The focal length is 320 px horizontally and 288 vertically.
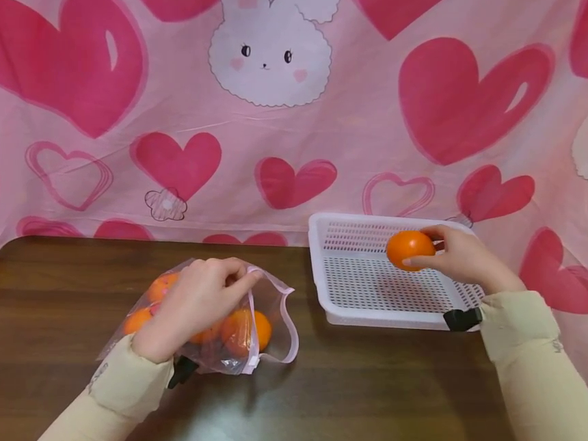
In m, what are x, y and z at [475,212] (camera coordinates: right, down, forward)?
(0.389, -0.018, 0.720)

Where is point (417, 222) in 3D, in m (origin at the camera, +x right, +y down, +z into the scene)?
(0.265, 0.005, 0.707)

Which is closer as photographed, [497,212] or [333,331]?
[333,331]

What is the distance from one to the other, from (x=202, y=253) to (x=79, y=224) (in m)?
0.263

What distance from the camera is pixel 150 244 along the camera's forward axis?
692 mm

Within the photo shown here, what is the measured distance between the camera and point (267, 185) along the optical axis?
597 millimetres

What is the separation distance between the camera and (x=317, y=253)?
22.73 inches

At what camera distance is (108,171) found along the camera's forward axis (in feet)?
1.794

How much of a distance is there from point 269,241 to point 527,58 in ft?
1.801

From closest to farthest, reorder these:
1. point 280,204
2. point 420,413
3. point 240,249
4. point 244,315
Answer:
point 244,315 → point 420,413 → point 280,204 → point 240,249

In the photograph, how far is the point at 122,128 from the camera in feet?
1.603

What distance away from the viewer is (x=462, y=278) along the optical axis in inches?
17.34

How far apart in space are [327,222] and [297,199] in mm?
95

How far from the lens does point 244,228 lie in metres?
0.670

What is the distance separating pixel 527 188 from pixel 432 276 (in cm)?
25.0

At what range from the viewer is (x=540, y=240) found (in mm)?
580

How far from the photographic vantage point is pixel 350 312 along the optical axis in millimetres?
493

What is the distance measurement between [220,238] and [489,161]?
55.9 centimetres

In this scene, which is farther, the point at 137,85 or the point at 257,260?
the point at 257,260

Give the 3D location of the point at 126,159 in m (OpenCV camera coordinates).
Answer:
(-0.295, -0.120, 0.538)

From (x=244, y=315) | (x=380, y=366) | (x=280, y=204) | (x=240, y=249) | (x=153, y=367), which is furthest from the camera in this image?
(x=240, y=249)

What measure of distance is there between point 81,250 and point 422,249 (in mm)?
651

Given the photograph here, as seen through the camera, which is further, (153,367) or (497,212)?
(497,212)
